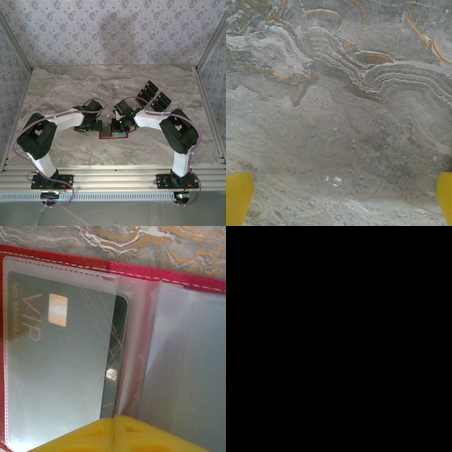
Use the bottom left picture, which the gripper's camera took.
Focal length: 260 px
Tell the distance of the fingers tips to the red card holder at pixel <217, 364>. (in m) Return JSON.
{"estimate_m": 0.043}
